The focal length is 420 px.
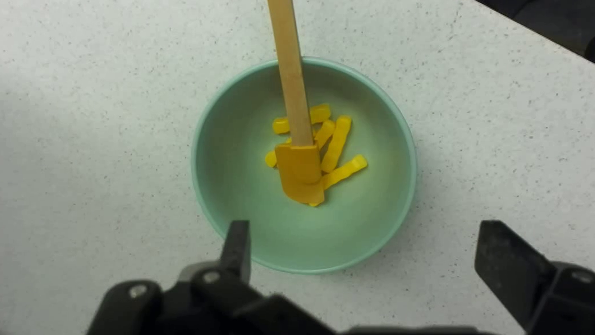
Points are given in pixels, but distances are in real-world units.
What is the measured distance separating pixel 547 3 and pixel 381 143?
1.018m

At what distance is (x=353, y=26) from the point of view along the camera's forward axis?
356mm

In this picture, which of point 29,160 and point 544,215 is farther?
point 29,160

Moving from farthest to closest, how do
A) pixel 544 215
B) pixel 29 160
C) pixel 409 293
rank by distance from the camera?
pixel 29 160
pixel 409 293
pixel 544 215

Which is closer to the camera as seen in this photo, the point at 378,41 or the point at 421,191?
the point at 378,41

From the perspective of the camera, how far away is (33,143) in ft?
1.420

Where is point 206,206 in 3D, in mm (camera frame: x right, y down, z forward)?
(-73, 31, 330)

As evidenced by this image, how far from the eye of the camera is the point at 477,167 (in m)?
0.371

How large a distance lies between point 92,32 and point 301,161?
9.15 inches

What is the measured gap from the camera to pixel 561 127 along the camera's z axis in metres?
0.354

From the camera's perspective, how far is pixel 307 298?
1.411 feet

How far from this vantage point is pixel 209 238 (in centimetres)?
43.5

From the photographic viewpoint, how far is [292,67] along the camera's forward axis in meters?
0.279

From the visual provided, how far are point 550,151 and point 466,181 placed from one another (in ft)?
0.227

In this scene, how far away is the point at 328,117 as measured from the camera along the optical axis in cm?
36.4

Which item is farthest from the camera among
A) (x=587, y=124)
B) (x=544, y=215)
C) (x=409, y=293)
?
(x=409, y=293)

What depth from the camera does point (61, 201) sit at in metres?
0.449

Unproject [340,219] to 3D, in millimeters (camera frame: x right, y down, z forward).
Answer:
(38, 47, 380)

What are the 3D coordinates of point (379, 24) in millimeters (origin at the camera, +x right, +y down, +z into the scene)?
(67, -117, 352)

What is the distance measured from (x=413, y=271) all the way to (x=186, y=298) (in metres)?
0.333

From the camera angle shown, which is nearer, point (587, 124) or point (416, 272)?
point (587, 124)

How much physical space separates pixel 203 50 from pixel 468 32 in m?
0.224
